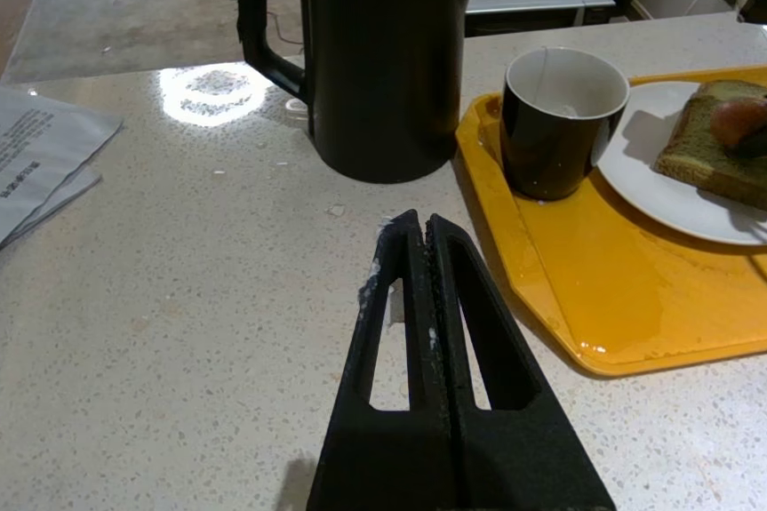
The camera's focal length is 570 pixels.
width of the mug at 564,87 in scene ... 0.081 meters.
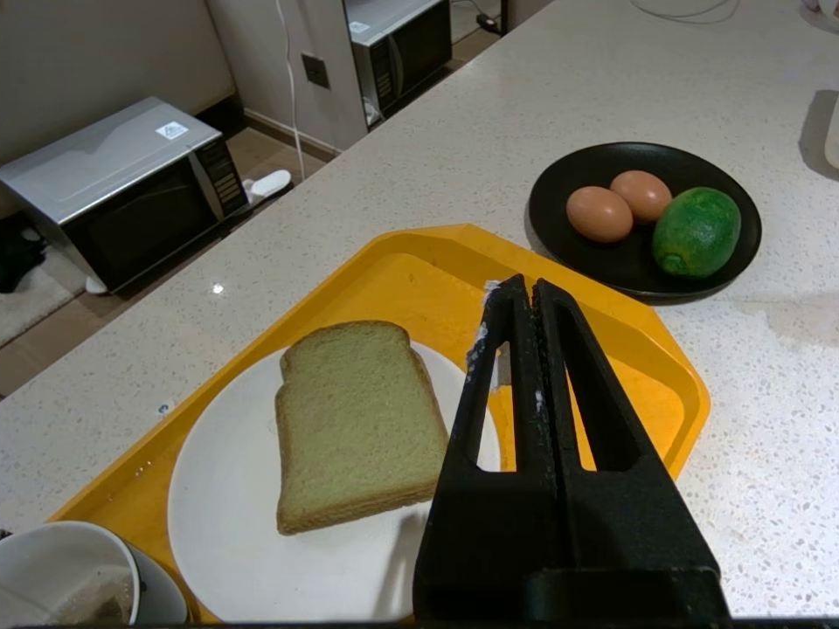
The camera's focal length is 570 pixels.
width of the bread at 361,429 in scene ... 0.101 meters.
